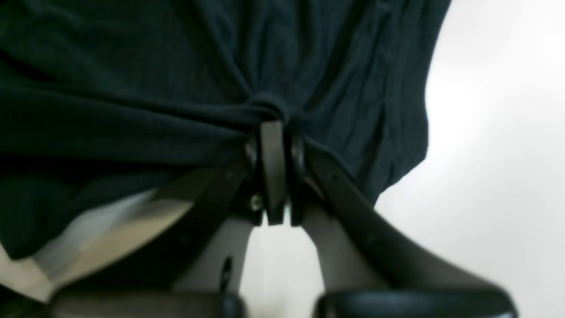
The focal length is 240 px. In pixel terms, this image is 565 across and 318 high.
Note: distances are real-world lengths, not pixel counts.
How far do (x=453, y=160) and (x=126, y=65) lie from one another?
229 mm

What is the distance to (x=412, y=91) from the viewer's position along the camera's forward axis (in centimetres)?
16.3

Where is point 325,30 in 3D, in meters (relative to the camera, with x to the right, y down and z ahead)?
(0.028, -0.087, 0.164)

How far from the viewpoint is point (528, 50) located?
178mm

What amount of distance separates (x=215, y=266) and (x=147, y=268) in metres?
0.017

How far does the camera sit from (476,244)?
0.544ft

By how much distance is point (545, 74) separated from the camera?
178mm

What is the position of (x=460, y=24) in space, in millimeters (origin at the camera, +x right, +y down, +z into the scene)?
(130, -99, 176)

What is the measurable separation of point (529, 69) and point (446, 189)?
11.3cm

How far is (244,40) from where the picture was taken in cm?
15.8

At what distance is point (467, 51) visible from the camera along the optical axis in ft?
0.573

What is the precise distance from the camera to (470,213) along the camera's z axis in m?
0.167

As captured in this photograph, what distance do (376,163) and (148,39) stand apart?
166 millimetres

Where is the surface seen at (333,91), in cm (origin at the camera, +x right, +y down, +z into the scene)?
(3.3, -4.4, 15.6)

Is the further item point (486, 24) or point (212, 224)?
point (486, 24)

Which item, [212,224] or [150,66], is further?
[150,66]

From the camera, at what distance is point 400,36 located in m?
0.167

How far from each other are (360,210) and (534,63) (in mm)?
218

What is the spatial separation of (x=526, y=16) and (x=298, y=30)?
0.177m

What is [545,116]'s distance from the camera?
17.5 centimetres
